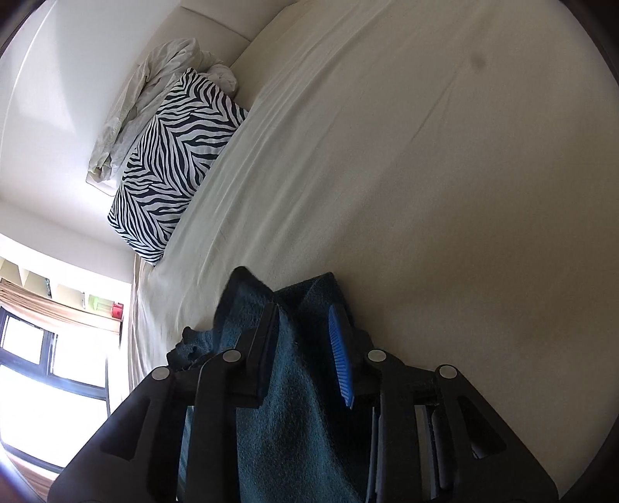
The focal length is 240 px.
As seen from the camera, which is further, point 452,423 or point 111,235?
point 111,235

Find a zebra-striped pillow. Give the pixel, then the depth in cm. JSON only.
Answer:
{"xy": [173, 163], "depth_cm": 53.5}

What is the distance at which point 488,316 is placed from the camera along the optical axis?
3.19 inches

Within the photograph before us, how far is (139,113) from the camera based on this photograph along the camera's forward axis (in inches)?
20.30

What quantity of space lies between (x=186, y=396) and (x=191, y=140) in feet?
1.948

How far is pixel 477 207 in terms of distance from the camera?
97mm

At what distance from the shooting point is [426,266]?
111 mm

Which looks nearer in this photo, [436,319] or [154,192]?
[436,319]

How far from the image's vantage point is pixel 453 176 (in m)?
0.110

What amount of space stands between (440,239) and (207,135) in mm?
555

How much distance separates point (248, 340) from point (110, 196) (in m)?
2.236

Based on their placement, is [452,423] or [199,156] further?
[199,156]

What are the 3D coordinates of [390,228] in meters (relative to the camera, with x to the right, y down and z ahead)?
(0.051, -0.013, 0.132)

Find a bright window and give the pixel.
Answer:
(45, 368)

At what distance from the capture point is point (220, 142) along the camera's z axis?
501 millimetres

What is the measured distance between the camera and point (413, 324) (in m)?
0.107

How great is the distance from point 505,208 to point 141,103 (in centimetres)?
83.2

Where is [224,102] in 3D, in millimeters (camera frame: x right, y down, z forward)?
(-183, -350, 464)

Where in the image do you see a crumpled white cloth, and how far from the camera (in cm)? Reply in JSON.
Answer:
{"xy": [154, 77], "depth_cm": 45.6}

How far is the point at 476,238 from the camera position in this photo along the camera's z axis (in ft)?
0.310
